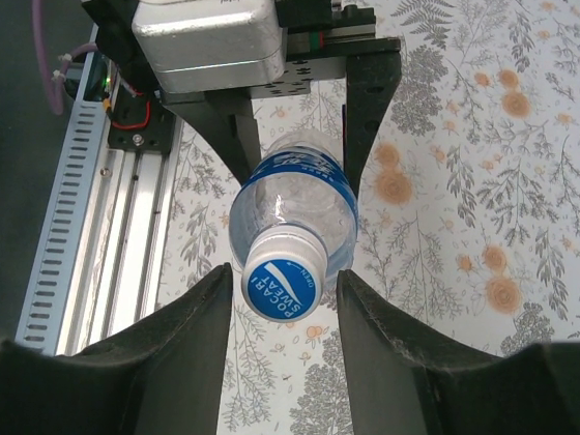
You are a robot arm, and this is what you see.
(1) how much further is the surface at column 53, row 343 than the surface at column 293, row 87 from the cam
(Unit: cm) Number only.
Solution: 15.8
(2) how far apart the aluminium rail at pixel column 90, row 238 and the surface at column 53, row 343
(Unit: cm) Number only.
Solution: 10.9
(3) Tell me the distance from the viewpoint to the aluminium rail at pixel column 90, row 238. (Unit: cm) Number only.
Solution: 43.1
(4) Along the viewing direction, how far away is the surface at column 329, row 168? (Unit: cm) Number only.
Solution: 19.1
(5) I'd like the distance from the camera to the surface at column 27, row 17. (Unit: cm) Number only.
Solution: 51.2
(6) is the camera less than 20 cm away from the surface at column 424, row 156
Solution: No
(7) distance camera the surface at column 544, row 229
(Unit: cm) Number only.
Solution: 48.9
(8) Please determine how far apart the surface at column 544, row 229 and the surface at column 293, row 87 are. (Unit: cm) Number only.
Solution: 40.7
